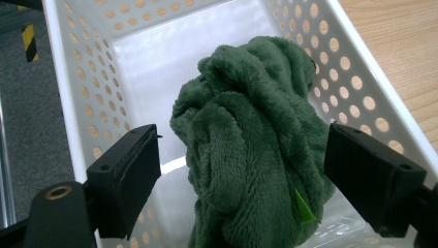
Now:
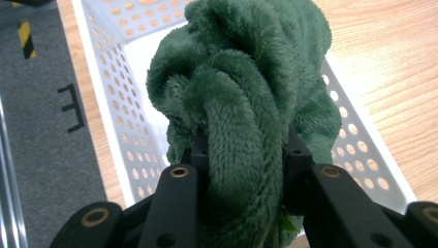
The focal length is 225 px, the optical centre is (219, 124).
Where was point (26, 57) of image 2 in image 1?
[28, 60]
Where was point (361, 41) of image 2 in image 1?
[391, 39]
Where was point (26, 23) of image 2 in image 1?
[30, 26]
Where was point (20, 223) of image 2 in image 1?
hidden
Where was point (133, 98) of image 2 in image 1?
[118, 103]
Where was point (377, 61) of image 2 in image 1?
[412, 62]
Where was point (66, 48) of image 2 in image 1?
hidden
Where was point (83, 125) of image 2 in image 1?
hidden
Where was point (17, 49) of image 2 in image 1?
[20, 52]
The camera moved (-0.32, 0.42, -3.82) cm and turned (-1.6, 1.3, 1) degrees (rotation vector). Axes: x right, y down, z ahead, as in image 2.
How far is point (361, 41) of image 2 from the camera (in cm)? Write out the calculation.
In image 1: (391, 39)
Lens distortion: small
With the camera's turn undone = (391, 39) rotated by (1.6, -1.3, -1) degrees = (383, 30)
Parallax in x = 383 - 361 = 22 px
Pixels from centre = 383 - 219 = 164 px
Depth = (focal length * move right - pixels from centre * move ahead) / parallax = (225 * (-0.32) - 164 * (-3.82)) / 22 = (-72 - (-626.48)) / 22 = 554.48 / 22 = 25.2 cm
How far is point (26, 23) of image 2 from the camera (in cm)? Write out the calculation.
In image 1: (30, 26)
Lens distortion: small
With the camera's turn undone = (30, 26) rotated by (1.6, -1.3, -1) degrees = (17, 20)
Parallax in x = 17 - 26 = -9 px, too small to triangulate
Depth: about 96.2 cm
